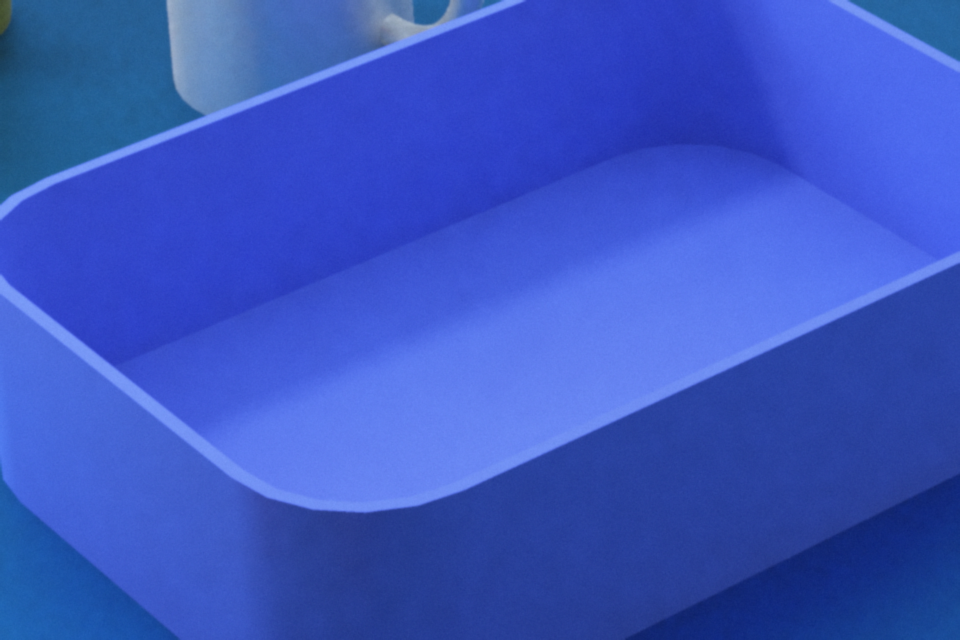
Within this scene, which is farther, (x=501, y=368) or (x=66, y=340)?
(x=501, y=368)

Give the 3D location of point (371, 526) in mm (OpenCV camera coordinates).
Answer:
(-26, 49, 964)

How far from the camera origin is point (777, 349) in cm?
101.6

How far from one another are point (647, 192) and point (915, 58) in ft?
0.339

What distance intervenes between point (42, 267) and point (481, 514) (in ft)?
0.614

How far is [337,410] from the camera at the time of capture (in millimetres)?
1115

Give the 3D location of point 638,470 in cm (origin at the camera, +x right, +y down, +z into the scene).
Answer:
(4.0, 3.8, 100.3)

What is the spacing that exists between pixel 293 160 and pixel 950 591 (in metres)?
0.235

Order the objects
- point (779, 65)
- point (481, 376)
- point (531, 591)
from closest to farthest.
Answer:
point (531, 591), point (481, 376), point (779, 65)

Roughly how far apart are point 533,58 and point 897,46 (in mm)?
110

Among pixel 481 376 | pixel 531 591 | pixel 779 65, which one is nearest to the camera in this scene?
pixel 531 591

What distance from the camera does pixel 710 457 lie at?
3.340ft

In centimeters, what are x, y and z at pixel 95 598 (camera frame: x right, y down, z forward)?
(-10.0, 7.3, 105.0)

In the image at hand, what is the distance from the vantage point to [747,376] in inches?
39.90

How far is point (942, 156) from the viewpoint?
1150 mm

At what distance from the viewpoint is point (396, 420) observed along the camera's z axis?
3.640ft

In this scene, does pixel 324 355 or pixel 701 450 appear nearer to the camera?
pixel 701 450

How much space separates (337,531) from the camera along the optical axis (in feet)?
3.167

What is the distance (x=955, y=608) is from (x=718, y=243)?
0.184 meters

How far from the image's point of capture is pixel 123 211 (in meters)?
1.115

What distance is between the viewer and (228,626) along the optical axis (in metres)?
1.007

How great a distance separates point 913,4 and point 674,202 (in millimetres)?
150

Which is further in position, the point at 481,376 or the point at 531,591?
the point at 481,376
